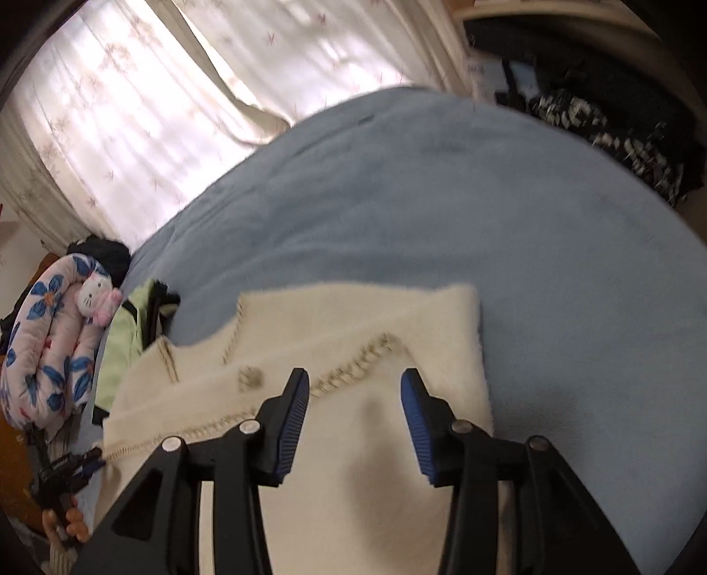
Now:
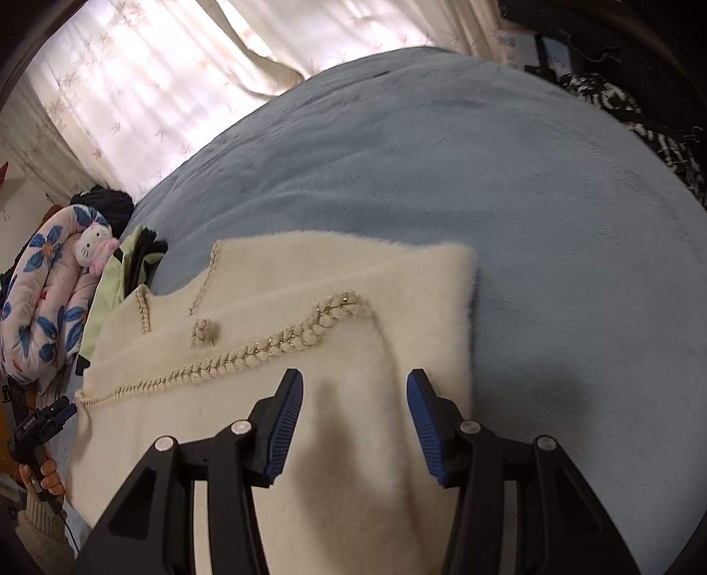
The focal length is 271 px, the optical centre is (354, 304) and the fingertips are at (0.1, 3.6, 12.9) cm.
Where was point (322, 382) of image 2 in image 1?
[372, 407]
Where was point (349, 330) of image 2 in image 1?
[390, 363]
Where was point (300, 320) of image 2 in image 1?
[347, 359]
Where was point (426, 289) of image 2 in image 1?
[444, 325]
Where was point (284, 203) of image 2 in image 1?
[302, 256]
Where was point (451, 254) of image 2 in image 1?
[460, 294]
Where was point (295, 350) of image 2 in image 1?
[346, 384]
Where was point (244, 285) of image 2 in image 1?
[278, 333]
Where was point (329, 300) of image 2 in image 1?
[371, 340]
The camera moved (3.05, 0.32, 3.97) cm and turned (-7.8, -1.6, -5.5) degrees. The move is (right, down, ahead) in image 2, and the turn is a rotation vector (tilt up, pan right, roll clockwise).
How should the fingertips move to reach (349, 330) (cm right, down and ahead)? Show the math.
Same point in image 1: (390, 363)
Lens distortion: small
Without the rotation = (390, 363) rotated by (7.8, 1.6, 5.5) degrees = (393, 329)
Shift in x = 393 - 349 = 44 px
Pixels from centre = 393 - 354 = 39 px
Depth = (focal length * move right - pixels from centre * move ahead) / shift = (271 * 3.05 - 39 * 3.97) / 44 = (826.55 - 154.83) / 44 = 671.72 / 44 = 15.3 cm
Right of the camera = (x - centre x) * depth / focal length = (349 - 354) * 15.3 / 271 = -0.3 cm
Down from the camera = (y - centre y) * depth / focal length = (330 - 304) * 15.3 / 271 = 1.5 cm
From the fingertips = (right, down, depth) - fingertips = (-0.3, 1.5, 15.3) - (0.1, 3.6, 12.9) = (-0.4, -2.1, 2.4) cm
Between the fingers? no
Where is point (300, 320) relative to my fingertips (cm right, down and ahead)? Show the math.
Same point in image 1: (347, 359)
Lens distortion: small
Without the rotation = (347, 359) rotated by (7.8, 1.6, 5.5) degrees = (351, 321)
Shift in x = 351 - 300 = 51 px
Pixels from centre = 351 - 354 = -3 px
Depth = (focal length * move right - pixels from centre * move ahead) / shift = (271 * 3.05 - (-3) * 3.97) / 51 = (826.55 - (-11.91)) / 51 = 838.46 / 51 = 16.4 cm
Right of the camera = (x - centre x) * depth / focal length = (300 - 354) * 16.4 / 271 = -3.3 cm
Down from the camera = (y - centre y) * depth / focal length = (320 - 304) * 16.4 / 271 = 1.0 cm
From the fingertips = (right, down, depth) - fingertips = (-3.3, 1.0, 16.4) - (0.1, 3.6, 12.9) = (-3.4, -2.6, 3.5) cm
Between the fingers? no
